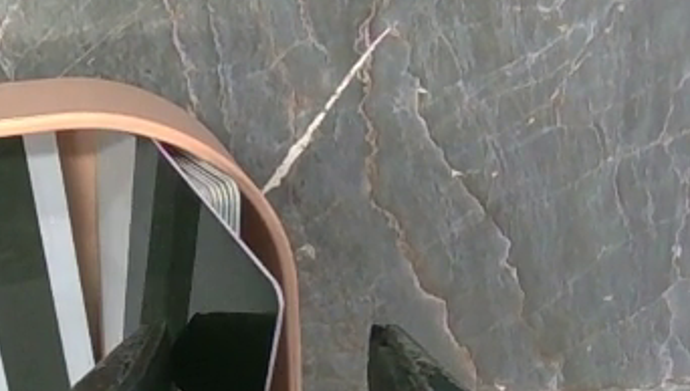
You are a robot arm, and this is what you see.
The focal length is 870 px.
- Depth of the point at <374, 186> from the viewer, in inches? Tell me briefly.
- Somewhere near 8 inches.
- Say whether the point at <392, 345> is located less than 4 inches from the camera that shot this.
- no
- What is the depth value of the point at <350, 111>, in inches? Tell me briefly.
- Approximately 8 inches.
